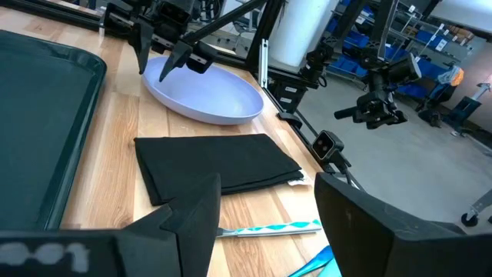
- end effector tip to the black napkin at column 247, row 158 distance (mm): 286
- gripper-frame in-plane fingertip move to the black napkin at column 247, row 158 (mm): left: 12 / down: 105
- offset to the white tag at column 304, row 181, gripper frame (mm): right: 82 / down: 145 / forward: 263
